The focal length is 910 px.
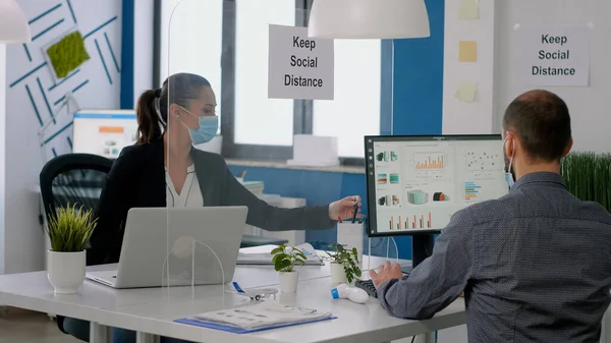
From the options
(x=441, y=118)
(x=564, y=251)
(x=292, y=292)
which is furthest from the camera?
(x=441, y=118)

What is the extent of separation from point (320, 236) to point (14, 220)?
9.06 feet

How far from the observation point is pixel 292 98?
9.82ft

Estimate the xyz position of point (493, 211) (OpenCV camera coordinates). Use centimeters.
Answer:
(41, 9, 200)

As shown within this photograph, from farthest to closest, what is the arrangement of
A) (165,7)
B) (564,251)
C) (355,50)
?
1. (165,7)
2. (355,50)
3. (564,251)

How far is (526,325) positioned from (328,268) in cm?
108

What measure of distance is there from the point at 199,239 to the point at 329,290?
0.39 meters

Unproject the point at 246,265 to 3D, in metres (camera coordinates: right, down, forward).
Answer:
(-0.19, 0.31, 3.00)

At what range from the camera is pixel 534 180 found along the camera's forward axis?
2.04 metres

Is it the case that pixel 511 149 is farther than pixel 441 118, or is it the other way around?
pixel 441 118

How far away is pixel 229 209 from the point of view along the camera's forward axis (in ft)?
8.47

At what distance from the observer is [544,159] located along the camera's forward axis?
2.04 meters

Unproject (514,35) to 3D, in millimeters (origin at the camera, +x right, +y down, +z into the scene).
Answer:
(863, -563, 3766)

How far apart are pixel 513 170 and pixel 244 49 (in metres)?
1.12

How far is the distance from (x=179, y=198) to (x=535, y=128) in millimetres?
1083

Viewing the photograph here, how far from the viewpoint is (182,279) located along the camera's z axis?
257 cm

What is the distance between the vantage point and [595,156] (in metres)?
3.45

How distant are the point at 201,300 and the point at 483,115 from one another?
6.04ft

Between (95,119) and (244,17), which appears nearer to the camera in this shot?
(244,17)

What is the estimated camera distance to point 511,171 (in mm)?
2168

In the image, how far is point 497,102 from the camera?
3.82 meters

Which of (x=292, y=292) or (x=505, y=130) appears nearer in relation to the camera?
(x=505, y=130)

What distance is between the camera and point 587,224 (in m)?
2.02
